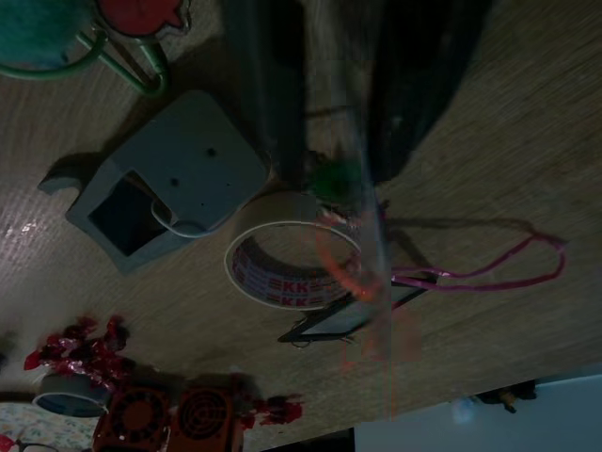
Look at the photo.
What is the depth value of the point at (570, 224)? 22.4 centimetres.
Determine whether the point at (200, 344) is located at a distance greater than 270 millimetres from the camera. Yes.
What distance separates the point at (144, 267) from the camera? 27.6 centimetres.
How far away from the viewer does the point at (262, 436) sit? 59.2 centimetres.
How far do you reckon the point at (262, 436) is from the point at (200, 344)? 31.6 centimetres.
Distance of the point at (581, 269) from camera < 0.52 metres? Yes.
